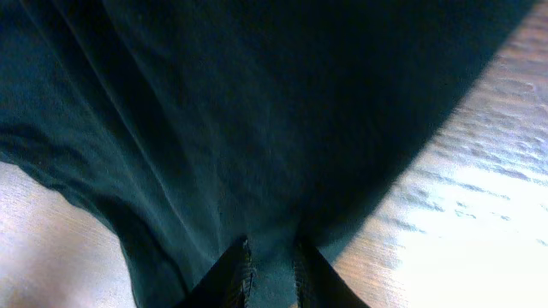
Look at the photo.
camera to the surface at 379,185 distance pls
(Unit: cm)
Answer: 8.8 cm
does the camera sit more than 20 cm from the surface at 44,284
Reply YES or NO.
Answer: YES
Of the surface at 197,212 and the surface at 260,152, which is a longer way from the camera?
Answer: The surface at 197,212
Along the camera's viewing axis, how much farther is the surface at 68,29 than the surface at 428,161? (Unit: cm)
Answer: 3.3 cm
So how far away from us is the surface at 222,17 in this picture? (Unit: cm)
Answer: 8.2 cm
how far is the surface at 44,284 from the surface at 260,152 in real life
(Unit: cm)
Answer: 27.2 cm
